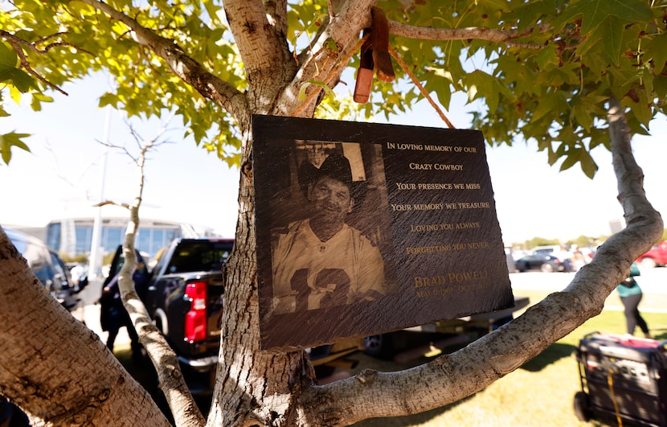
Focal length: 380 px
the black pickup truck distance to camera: 3.91m
